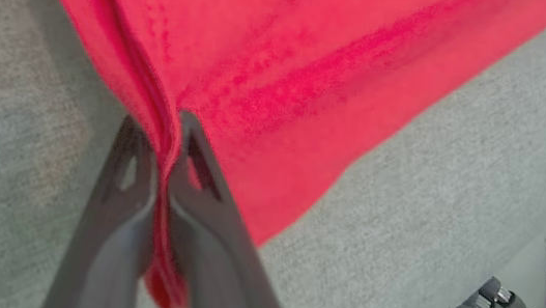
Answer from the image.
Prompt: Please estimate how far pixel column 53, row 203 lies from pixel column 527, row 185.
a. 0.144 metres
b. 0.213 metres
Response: b. 0.213 metres

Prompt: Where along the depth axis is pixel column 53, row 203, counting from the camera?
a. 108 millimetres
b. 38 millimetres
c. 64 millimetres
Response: a. 108 millimetres

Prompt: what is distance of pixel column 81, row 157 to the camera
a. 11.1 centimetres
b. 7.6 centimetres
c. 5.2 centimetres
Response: a. 11.1 centimetres

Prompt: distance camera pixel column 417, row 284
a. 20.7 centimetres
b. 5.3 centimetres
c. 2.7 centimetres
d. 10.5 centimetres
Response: a. 20.7 centimetres

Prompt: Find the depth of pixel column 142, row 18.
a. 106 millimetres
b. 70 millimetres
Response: a. 106 millimetres

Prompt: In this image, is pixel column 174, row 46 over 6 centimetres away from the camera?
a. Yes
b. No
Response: a. Yes

